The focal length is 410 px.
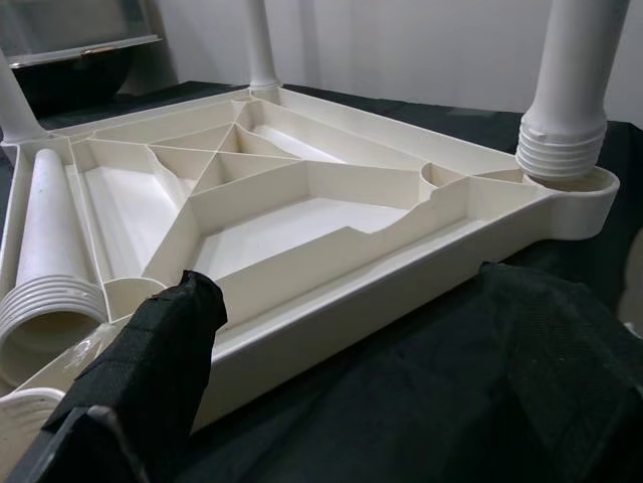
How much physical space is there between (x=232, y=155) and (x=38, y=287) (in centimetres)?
21.3

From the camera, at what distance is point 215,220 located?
30.6 centimetres

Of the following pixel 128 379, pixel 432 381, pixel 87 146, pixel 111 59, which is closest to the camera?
pixel 128 379

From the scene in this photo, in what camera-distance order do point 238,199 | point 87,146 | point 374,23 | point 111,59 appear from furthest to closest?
point 111,59 > point 374,23 > point 87,146 > point 238,199

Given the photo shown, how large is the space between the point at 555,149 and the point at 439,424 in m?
0.179

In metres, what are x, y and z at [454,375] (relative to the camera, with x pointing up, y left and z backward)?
(-0.059, -0.057, -0.180)

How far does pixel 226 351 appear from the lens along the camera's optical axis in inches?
6.07

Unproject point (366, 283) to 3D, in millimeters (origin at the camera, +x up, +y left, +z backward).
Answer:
(-18, -18, -179)

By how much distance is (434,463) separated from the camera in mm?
146

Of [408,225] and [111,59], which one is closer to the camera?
[408,225]

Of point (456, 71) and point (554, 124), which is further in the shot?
point (456, 71)

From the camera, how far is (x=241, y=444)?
6.20 inches

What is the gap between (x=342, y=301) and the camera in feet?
0.572

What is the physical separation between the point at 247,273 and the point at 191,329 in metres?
0.114

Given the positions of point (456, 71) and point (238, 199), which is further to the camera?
point (456, 71)

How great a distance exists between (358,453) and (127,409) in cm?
11.4

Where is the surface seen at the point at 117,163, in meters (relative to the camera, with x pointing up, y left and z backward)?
(0.085, 0.229, -0.448)

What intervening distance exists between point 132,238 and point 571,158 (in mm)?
300

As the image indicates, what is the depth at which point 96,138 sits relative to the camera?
0.492 meters

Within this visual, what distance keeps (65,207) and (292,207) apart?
0.578ft

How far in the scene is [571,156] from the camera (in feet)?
0.793

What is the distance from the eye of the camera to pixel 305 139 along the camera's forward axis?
0.470 metres

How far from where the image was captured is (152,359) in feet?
0.217
